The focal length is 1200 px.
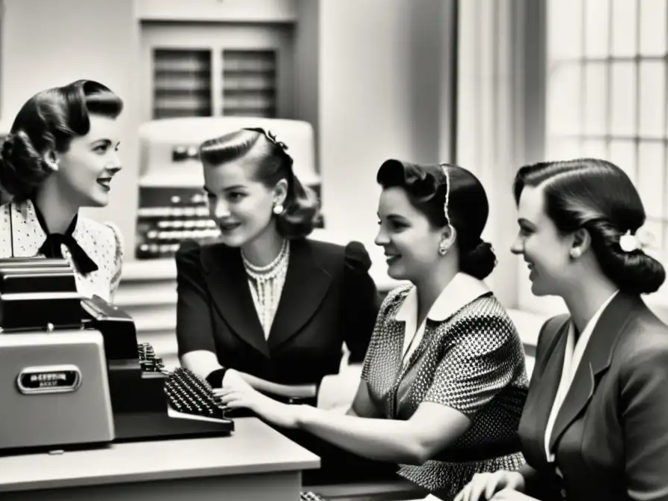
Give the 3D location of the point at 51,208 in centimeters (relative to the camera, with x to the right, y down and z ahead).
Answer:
(-75, -11, 319)

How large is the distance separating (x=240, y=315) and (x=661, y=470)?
142 centimetres

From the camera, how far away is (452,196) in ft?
9.03

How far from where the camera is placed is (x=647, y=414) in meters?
2.10

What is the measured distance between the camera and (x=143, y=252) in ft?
16.1

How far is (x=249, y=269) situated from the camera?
327cm

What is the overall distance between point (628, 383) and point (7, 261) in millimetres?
1193

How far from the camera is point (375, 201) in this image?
5.19 m

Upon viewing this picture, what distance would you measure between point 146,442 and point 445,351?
2.44 feet

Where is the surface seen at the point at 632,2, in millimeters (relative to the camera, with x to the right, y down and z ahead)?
(1007, -837, 4028)

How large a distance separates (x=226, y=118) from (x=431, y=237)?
235cm

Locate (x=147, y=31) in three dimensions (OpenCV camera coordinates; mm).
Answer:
(-804, -944, 5176)

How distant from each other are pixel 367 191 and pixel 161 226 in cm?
90

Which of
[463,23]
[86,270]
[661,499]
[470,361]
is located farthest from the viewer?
[463,23]

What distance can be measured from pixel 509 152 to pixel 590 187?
2.43 metres

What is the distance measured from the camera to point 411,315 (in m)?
2.81

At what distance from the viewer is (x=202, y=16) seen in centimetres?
511

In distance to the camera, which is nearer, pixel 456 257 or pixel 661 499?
pixel 661 499

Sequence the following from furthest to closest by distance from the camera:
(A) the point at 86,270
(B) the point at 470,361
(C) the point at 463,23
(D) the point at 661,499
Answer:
(C) the point at 463,23, (A) the point at 86,270, (B) the point at 470,361, (D) the point at 661,499

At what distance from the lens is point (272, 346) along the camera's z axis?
10.6 ft

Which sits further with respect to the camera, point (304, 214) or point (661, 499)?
point (304, 214)

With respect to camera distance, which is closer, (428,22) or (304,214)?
(304,214)

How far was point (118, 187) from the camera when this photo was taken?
491 cm
